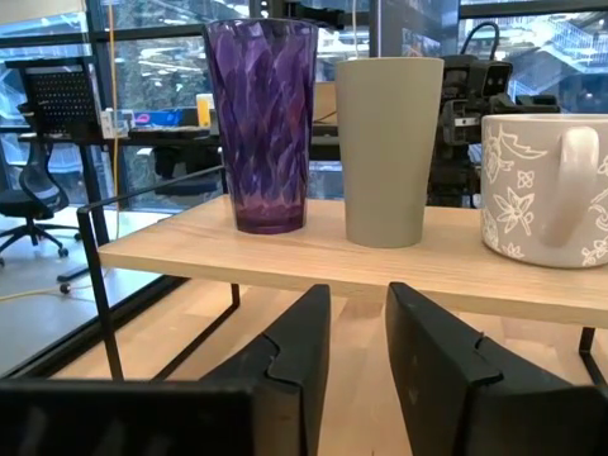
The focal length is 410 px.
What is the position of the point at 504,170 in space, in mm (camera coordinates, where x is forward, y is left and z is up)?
(254, -128, 37)

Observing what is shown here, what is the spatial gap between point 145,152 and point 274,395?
3.606 meters

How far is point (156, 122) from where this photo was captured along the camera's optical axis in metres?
2.581

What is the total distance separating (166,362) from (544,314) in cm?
34.6

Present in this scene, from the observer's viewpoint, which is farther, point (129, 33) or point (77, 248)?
point (129, 33)

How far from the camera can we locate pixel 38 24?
139.16 inches

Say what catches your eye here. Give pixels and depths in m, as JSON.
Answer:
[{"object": "cup", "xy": [389, 151], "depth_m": 0.281}, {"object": "mug", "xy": [560, 190], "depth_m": 0.222}, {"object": "tumbler", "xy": [262, 127], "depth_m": 0.312}]

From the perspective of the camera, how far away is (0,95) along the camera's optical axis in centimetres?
363.1

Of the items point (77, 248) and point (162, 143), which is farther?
point (77, 248)

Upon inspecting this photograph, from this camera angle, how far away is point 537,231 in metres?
0.250

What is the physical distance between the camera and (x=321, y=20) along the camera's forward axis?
48.90 inches

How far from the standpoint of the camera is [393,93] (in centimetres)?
26.7

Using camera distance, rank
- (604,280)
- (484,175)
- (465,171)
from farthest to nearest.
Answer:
(465,171) → (484,175) → (604,280)

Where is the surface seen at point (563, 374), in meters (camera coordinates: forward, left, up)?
(0.372, -0.245, -0.139)

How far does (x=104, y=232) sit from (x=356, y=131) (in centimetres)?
296.2

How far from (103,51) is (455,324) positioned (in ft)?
13.717

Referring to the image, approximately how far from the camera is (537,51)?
299.4cm

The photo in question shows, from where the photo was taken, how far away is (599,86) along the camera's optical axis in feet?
9.636
